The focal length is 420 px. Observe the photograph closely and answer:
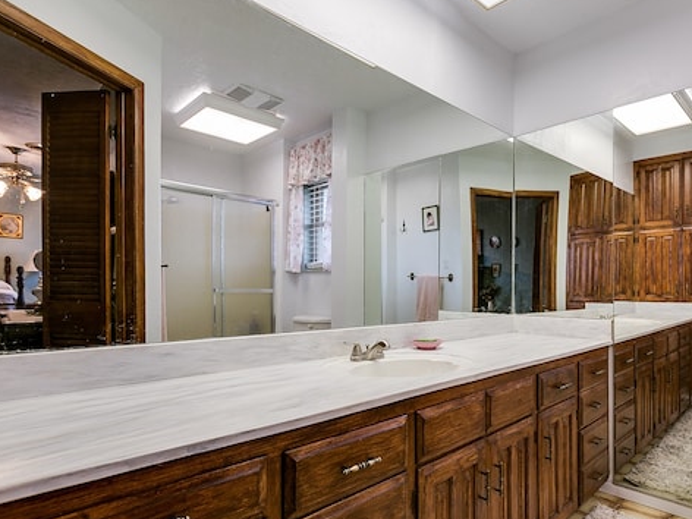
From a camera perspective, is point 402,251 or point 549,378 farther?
point 402,251

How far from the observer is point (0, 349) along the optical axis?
1124 millimetres

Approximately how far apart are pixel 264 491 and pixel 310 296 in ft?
3.02

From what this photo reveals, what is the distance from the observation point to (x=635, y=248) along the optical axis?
2.22 meters

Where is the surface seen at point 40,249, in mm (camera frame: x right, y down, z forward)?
(-789, -21, 1185)

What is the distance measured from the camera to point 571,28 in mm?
2378

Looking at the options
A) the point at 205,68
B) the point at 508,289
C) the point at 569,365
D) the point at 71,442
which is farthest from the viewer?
the point at 508,289

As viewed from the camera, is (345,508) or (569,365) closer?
(345,508)

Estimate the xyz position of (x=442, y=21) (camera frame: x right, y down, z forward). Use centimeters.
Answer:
(53, -129, 228)

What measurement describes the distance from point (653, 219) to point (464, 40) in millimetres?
1476

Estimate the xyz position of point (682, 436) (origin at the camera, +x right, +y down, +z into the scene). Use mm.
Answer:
(1789, 939, 1991)

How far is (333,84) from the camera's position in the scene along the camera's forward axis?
181 cm

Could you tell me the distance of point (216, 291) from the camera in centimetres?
150

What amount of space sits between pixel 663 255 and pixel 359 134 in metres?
1.78

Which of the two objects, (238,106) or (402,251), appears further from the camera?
(402,251)

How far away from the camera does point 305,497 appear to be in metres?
0.92

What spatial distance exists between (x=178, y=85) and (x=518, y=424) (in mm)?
1670

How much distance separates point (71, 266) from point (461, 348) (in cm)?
157

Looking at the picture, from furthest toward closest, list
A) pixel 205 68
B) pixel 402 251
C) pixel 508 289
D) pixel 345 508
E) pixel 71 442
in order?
pixel 508 289
pixel 402 251
pixel 205 68
pixel 345 508
pixel 71 442

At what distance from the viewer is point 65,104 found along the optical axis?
1235 mm

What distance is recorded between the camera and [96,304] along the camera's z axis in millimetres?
1263

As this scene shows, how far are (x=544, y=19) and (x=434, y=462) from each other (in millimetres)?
2423

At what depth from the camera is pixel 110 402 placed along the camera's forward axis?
1.06m
